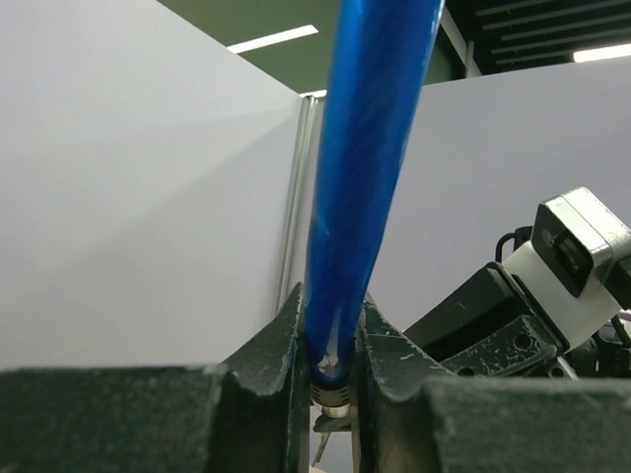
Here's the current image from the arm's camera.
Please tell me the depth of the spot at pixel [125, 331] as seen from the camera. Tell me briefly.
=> About 84.5cm from the camera.
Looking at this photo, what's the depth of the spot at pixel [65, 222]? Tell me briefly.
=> Close to 74.5cm.
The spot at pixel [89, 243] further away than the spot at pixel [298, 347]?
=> Yes.
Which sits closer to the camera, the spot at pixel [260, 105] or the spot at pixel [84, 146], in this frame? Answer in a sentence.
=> Pretty sure it's the spot at pixel [84, 146].
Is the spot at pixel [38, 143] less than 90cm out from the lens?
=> Yes.
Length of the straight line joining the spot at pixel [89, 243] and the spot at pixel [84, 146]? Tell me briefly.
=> Estimated: 17.3cm.
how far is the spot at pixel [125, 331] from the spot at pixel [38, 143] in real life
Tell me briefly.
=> Roughly 37.4cm in a straight line.
